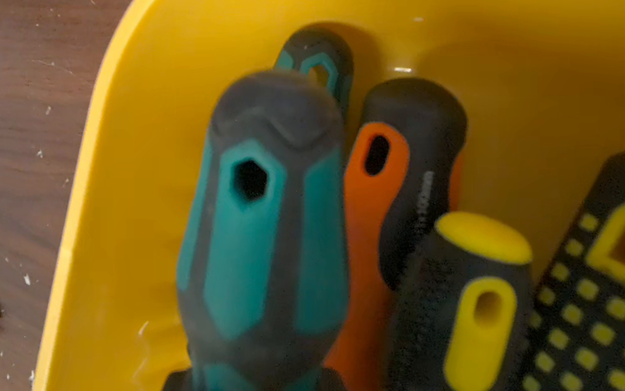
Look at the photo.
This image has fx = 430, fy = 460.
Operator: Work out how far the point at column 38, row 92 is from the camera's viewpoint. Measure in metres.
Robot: 0.223 m
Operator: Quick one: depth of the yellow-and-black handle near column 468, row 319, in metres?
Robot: 0.094 m
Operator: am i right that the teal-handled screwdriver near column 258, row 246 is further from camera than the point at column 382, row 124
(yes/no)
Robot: no
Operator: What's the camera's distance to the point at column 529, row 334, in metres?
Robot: 0.104 m
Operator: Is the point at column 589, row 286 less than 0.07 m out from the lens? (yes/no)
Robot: no
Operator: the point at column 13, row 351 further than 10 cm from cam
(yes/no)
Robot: yes
